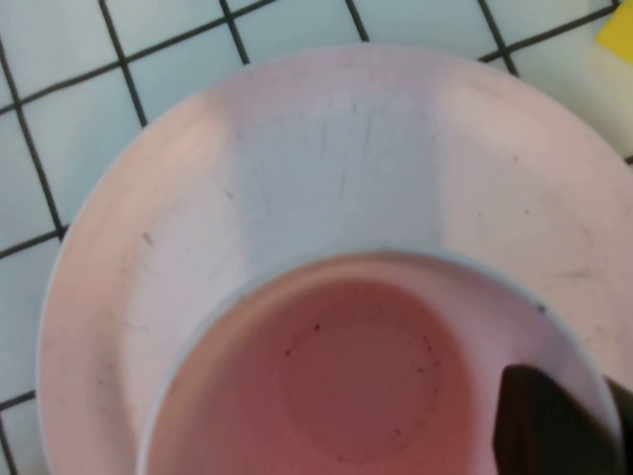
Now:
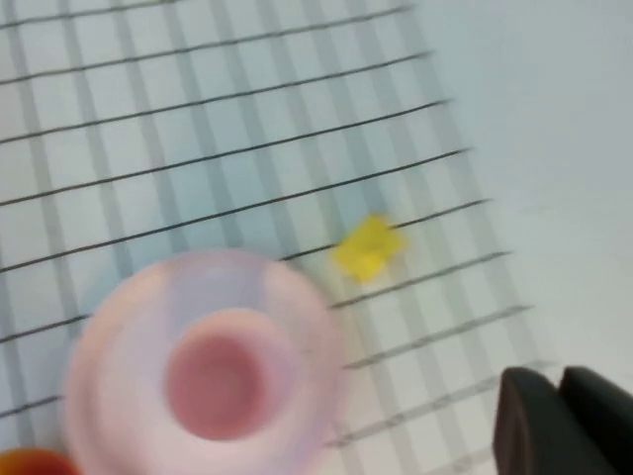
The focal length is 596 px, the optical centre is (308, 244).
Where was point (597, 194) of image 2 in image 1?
out of view
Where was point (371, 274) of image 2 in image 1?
out of view
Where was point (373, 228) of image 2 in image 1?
out of view
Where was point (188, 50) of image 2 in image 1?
out of view
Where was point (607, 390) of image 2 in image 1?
on the gripper
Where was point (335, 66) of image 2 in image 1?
out of view
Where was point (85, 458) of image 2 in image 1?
out of view
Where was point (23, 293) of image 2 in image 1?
out of view
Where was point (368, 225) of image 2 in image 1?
out of view
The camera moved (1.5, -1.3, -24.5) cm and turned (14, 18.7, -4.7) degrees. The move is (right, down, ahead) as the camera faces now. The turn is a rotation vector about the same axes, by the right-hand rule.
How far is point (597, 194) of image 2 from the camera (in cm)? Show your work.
In image 1: out of view, so can't triangulate
Depth: about 56.7 cm
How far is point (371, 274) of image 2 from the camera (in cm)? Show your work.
In image 1: out of view, so can't triangulate
Depth: about 49.6 cm
